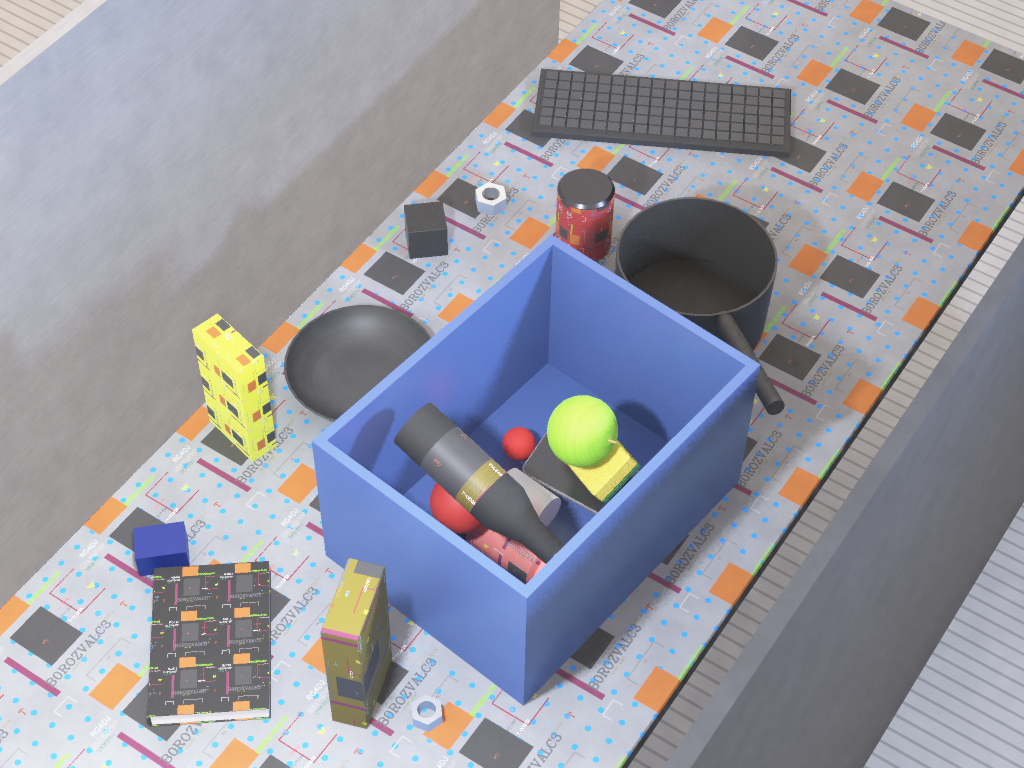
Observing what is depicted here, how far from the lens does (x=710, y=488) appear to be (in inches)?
83.82

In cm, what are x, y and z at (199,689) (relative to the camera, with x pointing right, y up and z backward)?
(-33.9, -33.1, -199.5)

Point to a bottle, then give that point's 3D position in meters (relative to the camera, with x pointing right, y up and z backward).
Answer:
[475, 480], at (-0.039, -0.103, -1.970)

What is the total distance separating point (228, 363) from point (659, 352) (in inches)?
19.46

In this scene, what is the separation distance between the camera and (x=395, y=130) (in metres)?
2.885

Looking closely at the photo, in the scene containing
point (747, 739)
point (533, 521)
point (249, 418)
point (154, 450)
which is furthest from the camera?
point (154, 450)

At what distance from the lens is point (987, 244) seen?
2.470 metres

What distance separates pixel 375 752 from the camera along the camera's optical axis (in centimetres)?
197.5

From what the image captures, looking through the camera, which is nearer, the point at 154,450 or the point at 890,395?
the point at 154,450

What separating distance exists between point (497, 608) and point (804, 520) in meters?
1.479

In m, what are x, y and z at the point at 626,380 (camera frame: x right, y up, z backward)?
(0.138, 0.004, -2.214)

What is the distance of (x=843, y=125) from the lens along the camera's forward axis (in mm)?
2591

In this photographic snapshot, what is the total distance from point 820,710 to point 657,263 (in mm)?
619

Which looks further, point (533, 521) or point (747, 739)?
point (533, 521)

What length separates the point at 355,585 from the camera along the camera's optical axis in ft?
6.190

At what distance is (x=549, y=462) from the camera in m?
2.166

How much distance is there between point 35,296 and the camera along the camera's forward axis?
2.270 m

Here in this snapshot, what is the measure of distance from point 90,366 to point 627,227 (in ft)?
2.425

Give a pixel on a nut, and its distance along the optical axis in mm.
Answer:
(426,704), 2001 mm
